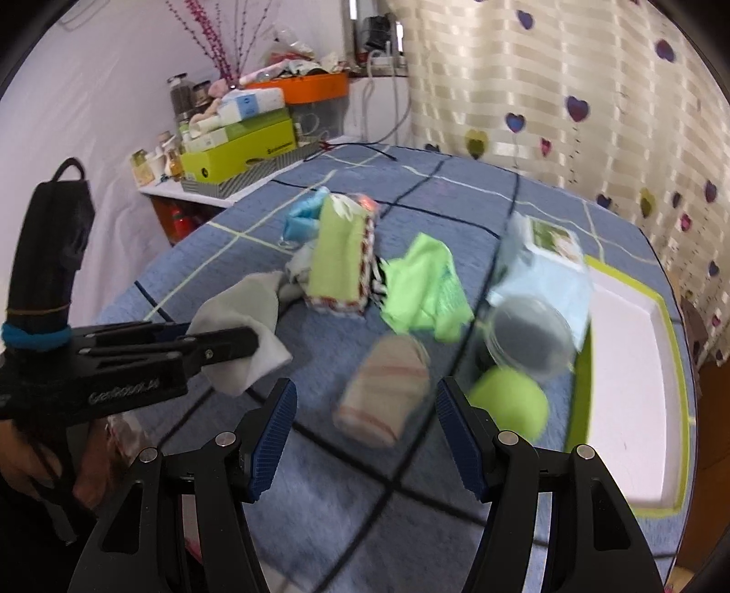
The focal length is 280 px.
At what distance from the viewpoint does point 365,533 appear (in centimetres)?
13.8

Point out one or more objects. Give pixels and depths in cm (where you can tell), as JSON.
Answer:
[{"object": "heart-print curtain", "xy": [570, 91]}, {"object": "lime-green round container", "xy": [511, 401], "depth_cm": 13.7}, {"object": "pale blue wipes packet", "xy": [543, 269], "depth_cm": 20.0}, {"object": "orange tub", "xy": [303, 86], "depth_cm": 52.9}, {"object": "lime-green carton", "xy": [241, 146], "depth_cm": 51.0}, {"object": "clear shallow bowl", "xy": [531, 337]}]

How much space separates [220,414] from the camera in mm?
194

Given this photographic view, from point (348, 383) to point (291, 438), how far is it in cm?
6.2

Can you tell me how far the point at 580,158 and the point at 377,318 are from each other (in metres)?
0.66

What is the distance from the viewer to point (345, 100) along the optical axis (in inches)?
26.86

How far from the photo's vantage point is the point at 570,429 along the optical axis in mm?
165

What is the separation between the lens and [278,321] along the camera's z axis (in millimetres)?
259

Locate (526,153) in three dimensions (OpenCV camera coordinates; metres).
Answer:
(0.369, -0.356, 0.486)

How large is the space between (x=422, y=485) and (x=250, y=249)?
13.01 inches

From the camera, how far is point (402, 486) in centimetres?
16.0

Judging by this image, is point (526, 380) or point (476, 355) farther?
point (476, 355)

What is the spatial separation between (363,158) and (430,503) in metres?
0.61

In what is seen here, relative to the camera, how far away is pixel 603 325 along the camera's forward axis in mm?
231

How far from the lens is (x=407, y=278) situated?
0.768ft

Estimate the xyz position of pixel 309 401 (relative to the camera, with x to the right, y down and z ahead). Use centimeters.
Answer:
(-4.3, 7.1, 20.6)

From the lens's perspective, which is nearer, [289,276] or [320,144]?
[289,276]

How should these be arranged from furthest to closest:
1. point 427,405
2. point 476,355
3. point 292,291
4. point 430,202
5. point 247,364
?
point 430,202 > point 292,291 > point 476,355 > point 427,405 > point 247,364
